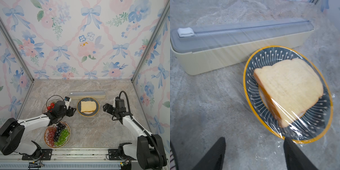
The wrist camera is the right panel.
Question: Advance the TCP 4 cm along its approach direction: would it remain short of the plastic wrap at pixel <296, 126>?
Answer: yes

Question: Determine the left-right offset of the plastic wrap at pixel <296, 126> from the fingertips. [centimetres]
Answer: 7.2 cm to the right

